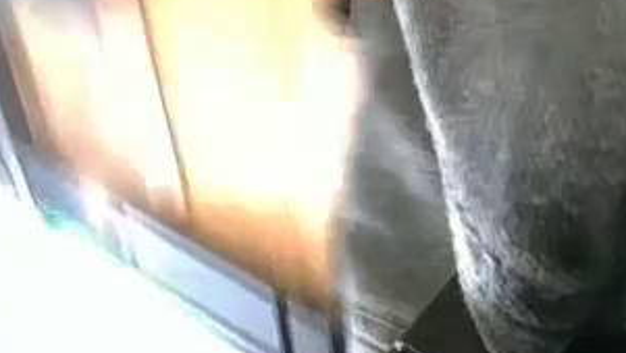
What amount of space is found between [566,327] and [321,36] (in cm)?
20.2

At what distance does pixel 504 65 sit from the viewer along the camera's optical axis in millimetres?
81

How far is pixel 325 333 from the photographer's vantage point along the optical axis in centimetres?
33.2

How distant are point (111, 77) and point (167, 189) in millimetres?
65

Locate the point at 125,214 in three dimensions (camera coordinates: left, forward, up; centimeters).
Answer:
(10.9, 43.4, -2.3)

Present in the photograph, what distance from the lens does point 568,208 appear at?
75mm

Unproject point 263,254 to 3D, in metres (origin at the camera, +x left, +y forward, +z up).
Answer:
(0.024, 0.355, -0.040)

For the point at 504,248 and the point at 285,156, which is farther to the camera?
the point at 285,156

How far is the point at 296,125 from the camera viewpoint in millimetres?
295

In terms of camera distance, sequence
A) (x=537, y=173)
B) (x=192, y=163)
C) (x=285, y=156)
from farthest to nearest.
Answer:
1. (x=192, y=163)
2. (x=285, y=156)
3. (x=537, y=173)

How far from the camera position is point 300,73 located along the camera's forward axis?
278 mm

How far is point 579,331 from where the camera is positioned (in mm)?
73

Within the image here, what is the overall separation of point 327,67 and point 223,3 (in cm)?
5.8

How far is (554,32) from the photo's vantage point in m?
0.080

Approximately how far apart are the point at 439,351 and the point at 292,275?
0.276 metres

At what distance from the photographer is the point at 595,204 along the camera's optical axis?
0.246 ft

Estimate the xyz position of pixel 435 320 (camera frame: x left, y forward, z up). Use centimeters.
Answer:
(-1.5, 8.0, -1.7)

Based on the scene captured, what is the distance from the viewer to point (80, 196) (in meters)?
0.469

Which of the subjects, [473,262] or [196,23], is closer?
[473,262]

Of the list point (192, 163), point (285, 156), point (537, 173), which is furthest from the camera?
point (192, 163)

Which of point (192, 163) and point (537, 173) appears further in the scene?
point (192, 163)

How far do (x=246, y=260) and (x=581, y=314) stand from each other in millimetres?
302
